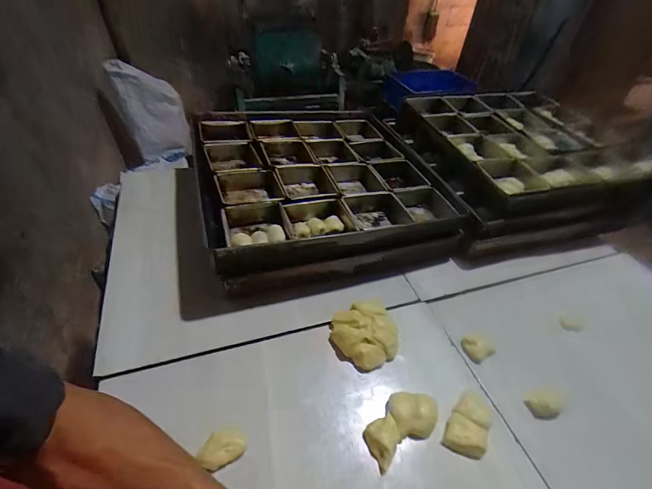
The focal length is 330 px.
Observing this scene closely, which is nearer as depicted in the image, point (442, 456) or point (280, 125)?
point (442, 456)

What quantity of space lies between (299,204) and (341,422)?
1.127 feet

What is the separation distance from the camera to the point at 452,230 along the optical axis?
23.33 inches

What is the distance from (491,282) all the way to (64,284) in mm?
1104

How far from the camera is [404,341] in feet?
1.637

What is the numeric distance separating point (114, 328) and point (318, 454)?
0.415 metres

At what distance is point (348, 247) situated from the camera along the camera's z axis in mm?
539

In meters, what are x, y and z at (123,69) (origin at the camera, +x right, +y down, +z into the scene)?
(-1.052, -0.910, 1.719)

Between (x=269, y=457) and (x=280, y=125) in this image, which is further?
(x=280, y=125)

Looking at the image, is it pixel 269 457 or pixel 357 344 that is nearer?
pixel 269 457

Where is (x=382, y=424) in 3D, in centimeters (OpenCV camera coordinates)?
(7.0, 22.0, 40.5)

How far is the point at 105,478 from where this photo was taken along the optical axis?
0.267 m

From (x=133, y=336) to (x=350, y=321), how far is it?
15.22 inches

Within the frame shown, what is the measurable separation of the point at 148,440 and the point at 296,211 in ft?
1.262

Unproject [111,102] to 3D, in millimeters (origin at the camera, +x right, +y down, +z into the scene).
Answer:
(-1162, -769, 1793)

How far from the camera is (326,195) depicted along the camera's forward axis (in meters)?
0.605

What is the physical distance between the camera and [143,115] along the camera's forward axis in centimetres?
175.6

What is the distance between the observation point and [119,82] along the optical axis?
5.647 ft

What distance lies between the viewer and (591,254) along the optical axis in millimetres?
700

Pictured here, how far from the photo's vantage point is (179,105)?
166.1 centimetres

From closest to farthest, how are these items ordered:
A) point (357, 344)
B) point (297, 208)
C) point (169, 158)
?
1. point (357, 344)
2. point (297, 208)
3. point (169, 158)

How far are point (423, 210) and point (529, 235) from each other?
0.206 meters

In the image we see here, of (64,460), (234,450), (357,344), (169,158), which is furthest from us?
(169,158)
